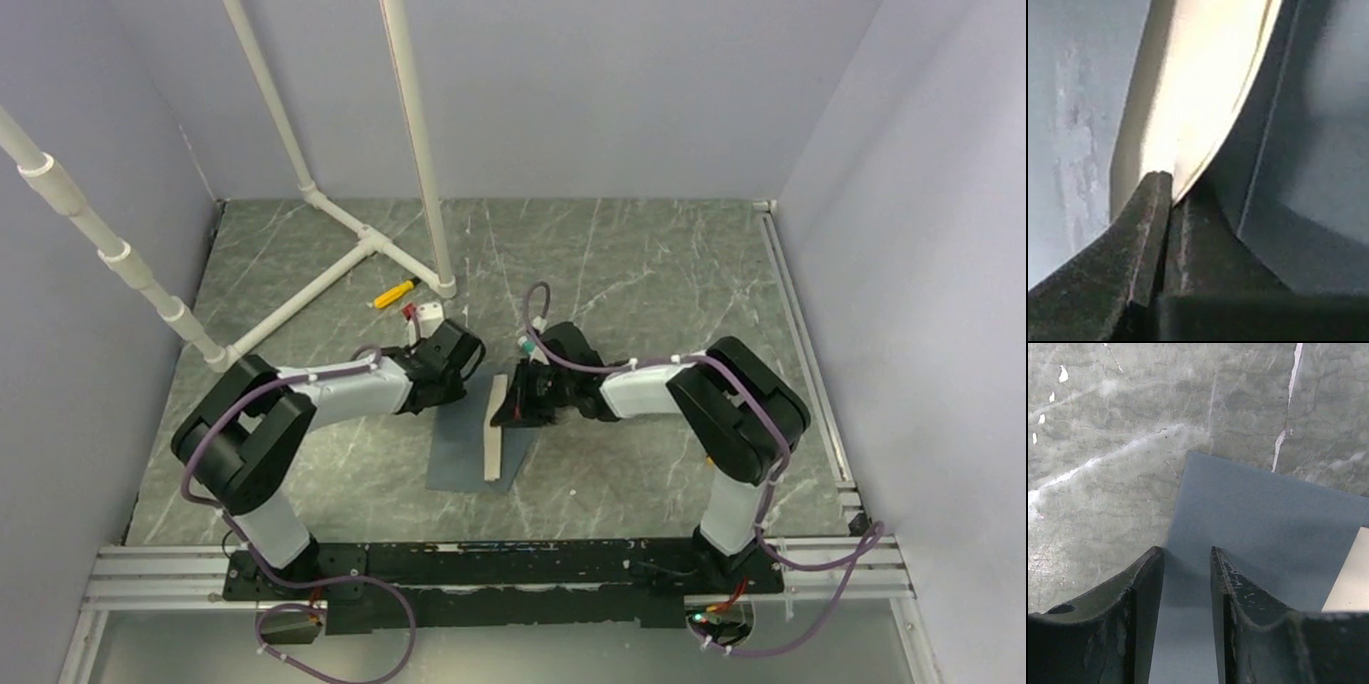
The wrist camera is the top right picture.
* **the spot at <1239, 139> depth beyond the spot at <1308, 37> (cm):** 2.5
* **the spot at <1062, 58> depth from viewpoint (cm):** 17.5
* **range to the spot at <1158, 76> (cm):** 14.6
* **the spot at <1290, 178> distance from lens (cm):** 13.3
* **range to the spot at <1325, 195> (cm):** 12.8
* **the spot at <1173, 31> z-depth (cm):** 13.7
